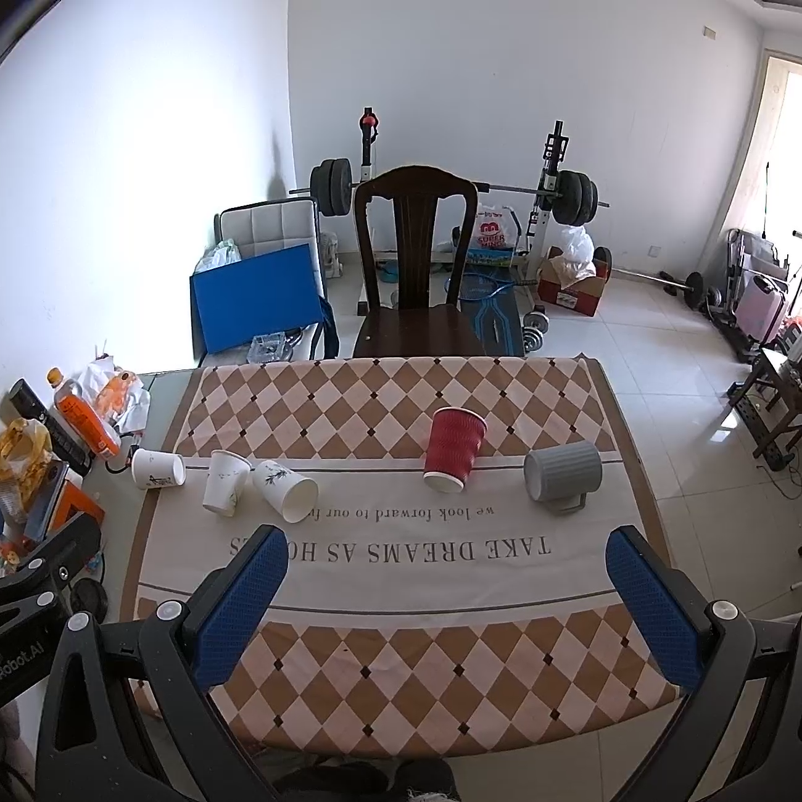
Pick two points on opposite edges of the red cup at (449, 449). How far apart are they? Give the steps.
True span ≈ 7.5 cm
Opposite edges: (427, 444), (477, 455)
Span in pixels = √((477 - 427)² + (455 - 444)²) = 51 px
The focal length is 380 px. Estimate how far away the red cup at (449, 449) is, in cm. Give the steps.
Depth = focal length · true span / span in pixels = 380 · 7.5 / 51 = 55.9 cm
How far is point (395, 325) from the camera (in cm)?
135.9
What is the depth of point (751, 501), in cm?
138.2
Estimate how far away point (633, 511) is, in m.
0.572
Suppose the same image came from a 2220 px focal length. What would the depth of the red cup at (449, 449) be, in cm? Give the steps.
Depth = focal length · true span / span in pixels = 2220 · 7.5 / 51 = 326.5 cm
